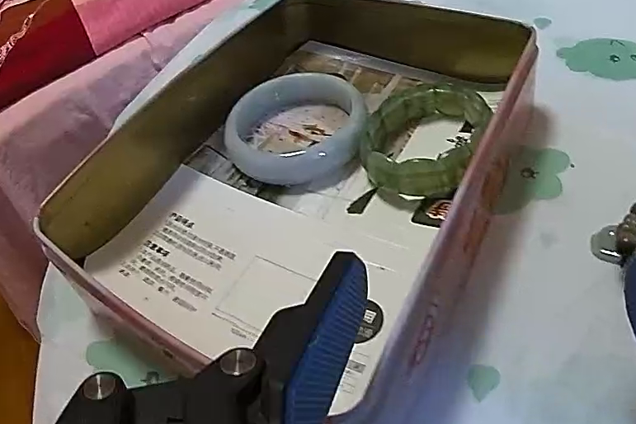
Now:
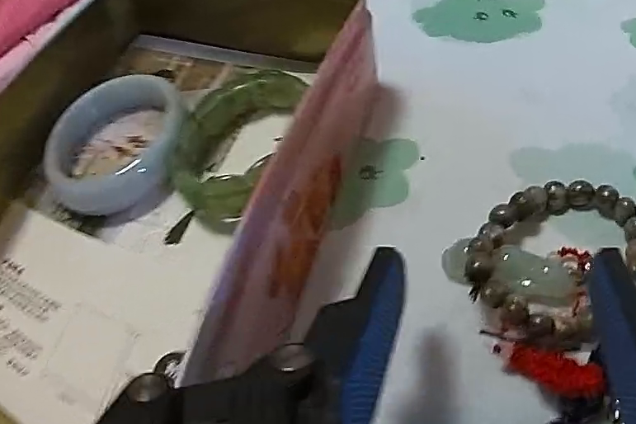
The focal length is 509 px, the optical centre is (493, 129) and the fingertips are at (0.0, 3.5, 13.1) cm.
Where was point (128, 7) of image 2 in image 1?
[303, 16]
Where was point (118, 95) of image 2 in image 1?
[297, 88]
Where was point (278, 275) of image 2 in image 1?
[467, 242]
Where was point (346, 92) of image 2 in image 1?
[519, 108]
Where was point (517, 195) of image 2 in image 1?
out of view
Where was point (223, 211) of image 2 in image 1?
[410, 190]
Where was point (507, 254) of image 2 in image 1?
out of view
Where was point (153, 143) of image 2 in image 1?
[335, 132]
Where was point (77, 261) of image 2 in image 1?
[255, 220]
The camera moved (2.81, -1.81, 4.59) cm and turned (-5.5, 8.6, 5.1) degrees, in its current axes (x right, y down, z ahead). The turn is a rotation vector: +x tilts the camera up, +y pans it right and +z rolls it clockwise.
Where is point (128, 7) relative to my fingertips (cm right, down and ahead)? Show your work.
In image 1: (303, 16)
Lens distortion: too large to triangulate
Depth: about 20.3 cm
Right of the camera: about -18.5 cm
Down from the camera: about -6.2 cm
From the fingertips = (right, down, depth) - fingertips = (-18.5, -6.2, 20.3) - (0.0, 3.5, 13.1) = (-18.5, -9.7, 7.2) cm
Between the fingers? no
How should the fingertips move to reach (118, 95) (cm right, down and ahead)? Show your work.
In image 1: (297, 88)
Lens distortion: too large to triangulate
Depth: about 18.5 cm
Right of the camera: about -17.1 cm
Down from the camera: about -1.6 cm
From the fingertips = (right, down, depth) - fingertips = (-17.1, -1.6, 18.5) - (0.0, 3.5, 13.1) = (-17.1, -5.1, 5.4) cm
Between the fingers? no
